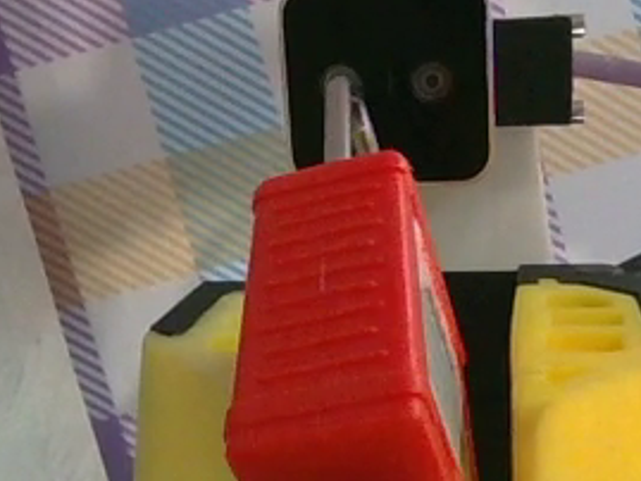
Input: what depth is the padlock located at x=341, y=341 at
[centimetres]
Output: approx. 9.1 centimetres
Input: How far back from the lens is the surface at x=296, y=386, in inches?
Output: approx. 3.5 inches
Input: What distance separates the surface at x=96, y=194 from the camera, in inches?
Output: approx. 27.2 inches
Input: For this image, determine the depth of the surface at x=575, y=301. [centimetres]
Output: approx. 14.9 centimetres
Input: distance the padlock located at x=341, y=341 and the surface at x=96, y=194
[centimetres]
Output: approx. 62.3 centimetres
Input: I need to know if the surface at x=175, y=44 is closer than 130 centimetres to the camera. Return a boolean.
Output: true
